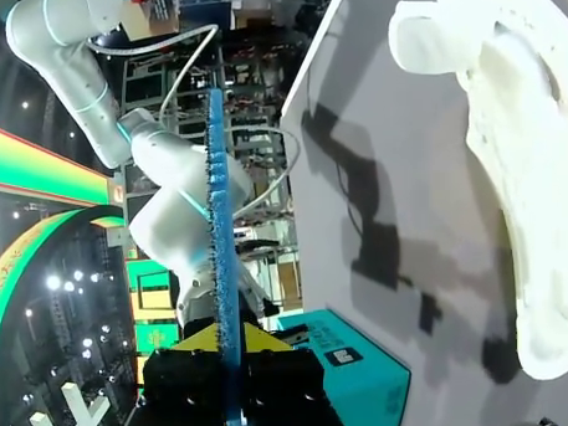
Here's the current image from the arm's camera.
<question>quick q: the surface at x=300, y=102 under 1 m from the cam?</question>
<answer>Yes</answer>
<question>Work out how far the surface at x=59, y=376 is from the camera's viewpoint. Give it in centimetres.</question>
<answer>285.3 cm</answer>
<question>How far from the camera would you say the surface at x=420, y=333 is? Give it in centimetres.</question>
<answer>29.6 cm</answer>
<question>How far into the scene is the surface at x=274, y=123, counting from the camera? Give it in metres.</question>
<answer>2.576 m</answer>
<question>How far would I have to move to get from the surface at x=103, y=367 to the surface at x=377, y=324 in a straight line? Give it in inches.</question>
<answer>262.6 in</answer>
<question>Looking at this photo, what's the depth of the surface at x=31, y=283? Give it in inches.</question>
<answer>110.7 in</answer>
